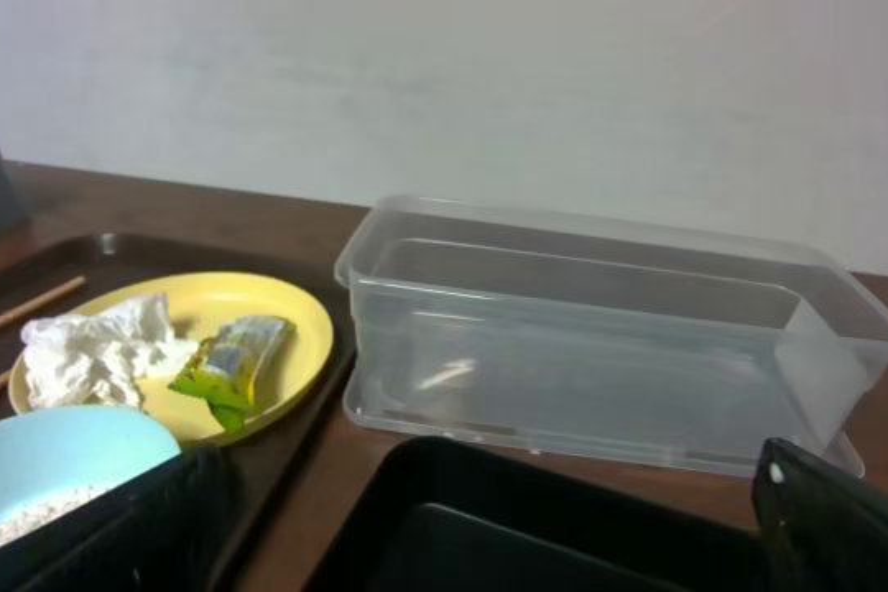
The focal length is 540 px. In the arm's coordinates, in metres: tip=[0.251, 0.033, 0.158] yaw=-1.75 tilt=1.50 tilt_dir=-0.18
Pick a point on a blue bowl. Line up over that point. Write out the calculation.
Blue bowl: at (48, 451)
Spot straight below the gripper: below the image
Error right in the image: about -0.199 m
Error up in the image: about 0.116 m
Image right, in the arm's axes = (cos(yaw), sin(yaw)) = (cos(-1.75), sin(-1.75)) = (-0.178, -0.984)
Image up, in the arm's axes = (-sin(yaw), cos(yaw)) = (0.984, -0.178)
Move = error right * image right + error up * image up = -0.199 * (-0.178, -0.984) + 0.116 * (0.984, -0.178) = (0.150, 0.175) m
Target = tip + move = (0.251, 0.033) + (0.150, 0.175) = (0.401, 0.208) m
Length of the move = sqrt(0.150^2 + 0.175^2) = 0.230 m
Lined up before the move (within 0.02 m)? 0.230 >= 0.02, so no
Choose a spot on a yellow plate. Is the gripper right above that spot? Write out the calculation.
Yellow plate: at (212, 298)
Spot straight below the gripper: below the image
Error right in the image: about -0.201 m
Error up in the image: about 0.293 m
Image right, in the arm's axes = (cos(yaw), sin(yaw)) = (cos(-1.75), sin(-1.75)) = (-0.178, -0.984)
Image up, in the arm's axes = (-sin(yaw), cos(yaw)) = (0.984, -0.178)
Move = error right * image right + error up * image up = -0.201 * (-0.178, -0.984) + 0.293 * (0.984, -0.178) = (0.324, 0.146) m
Target = tip + move = (0.251, 0.033) + (0.324, 0.146) = (0.575, 0.179) m
Length of the move = sqrt(0.324^2 + 0.146^2) = 0.355 m
Lined up (within 0.02 m)? 0.355 >= 0.02, so no
